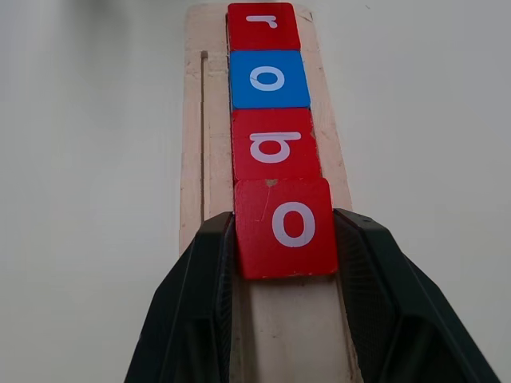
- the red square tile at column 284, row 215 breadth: 2.8 centimeters
